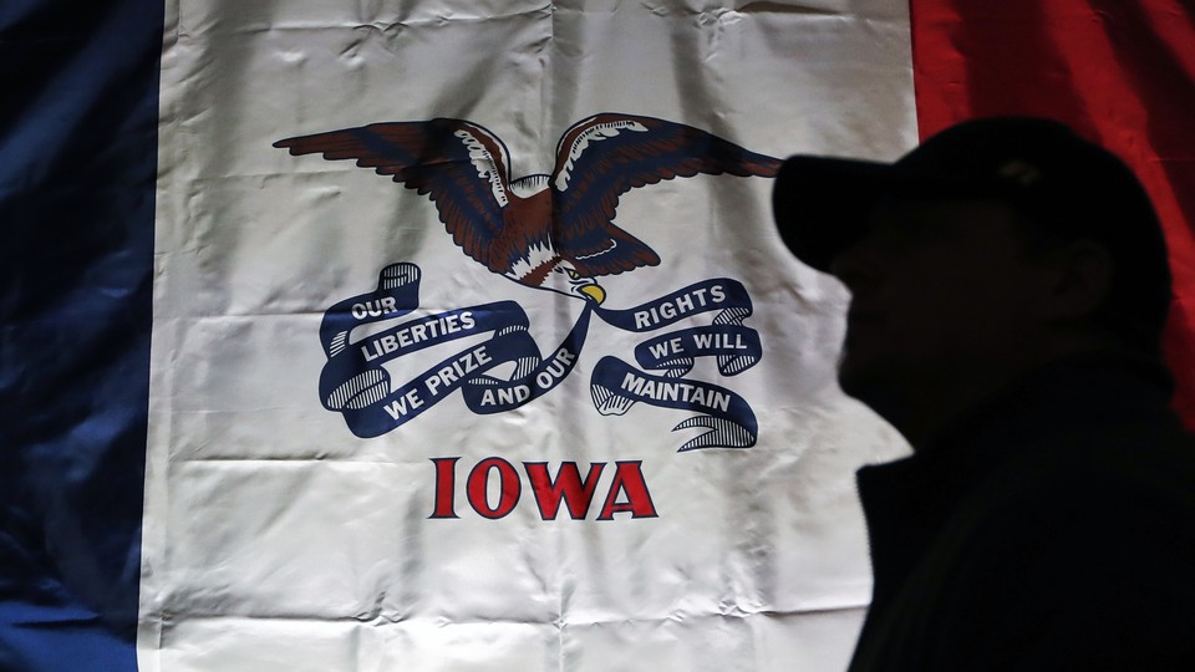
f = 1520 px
1. how long the baseball cap seen at x=996, y=173 is? Tell me briefly.
Around 270 mm, longest side.
